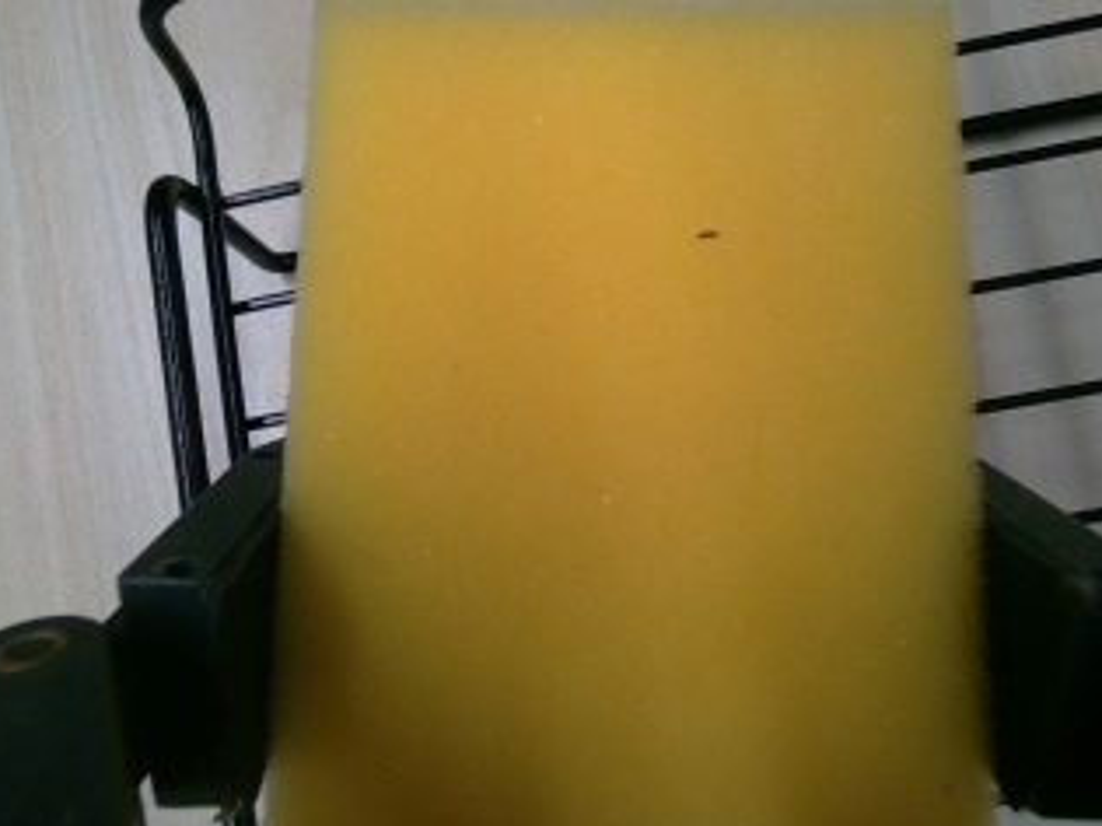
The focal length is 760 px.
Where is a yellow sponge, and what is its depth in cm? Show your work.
Pixel: (627, 439)
Opposite edges: (292, 420), (967, 420)
Size in pixels = 967 - 292 = 675 px
Actual size ~ 6.1 cm
Distance = focal length * actual size / size in pixels = 760 * 6.1 / 675 = 6.9 cm
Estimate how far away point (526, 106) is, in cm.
6.7
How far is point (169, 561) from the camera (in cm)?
6.3
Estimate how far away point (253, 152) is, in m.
0.155
